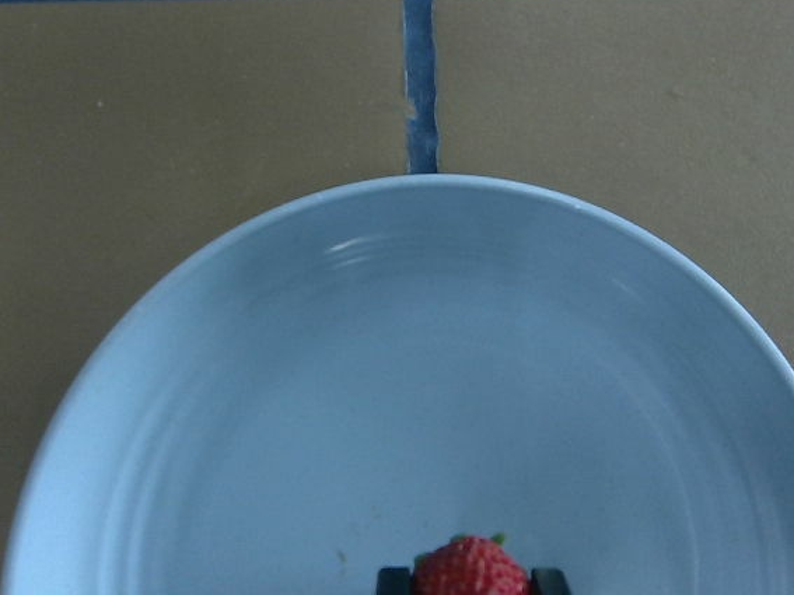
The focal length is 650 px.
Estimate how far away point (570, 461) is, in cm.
18.0
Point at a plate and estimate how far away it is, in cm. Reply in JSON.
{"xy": [401, 364], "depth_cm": 18.3}
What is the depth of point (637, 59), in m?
0.20
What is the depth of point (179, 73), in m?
0.20
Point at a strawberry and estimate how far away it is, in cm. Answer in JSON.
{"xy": [472, 566], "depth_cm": 13.5}
